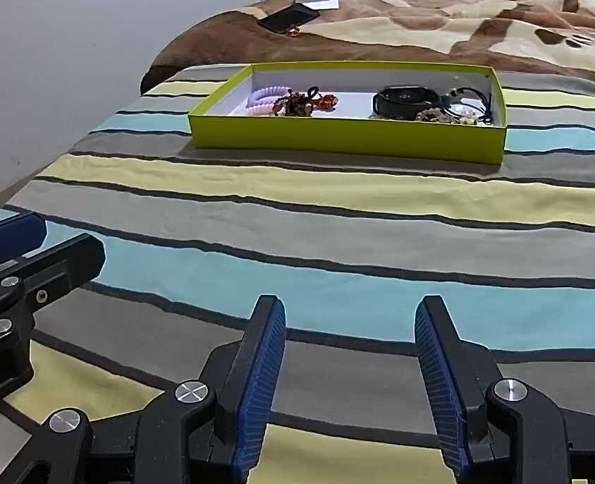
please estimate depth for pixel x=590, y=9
I'd estimate 94.7 cm.
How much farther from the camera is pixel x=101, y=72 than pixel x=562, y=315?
About 127.3 cm further away.
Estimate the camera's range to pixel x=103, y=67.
Estimated at 146.4 cm.
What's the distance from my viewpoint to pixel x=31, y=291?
It's roughly 13.1 cm from the lens.
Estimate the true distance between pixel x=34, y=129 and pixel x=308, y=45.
I'd say 113.8 cm.
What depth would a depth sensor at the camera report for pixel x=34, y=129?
Maybe 137.1 cm.
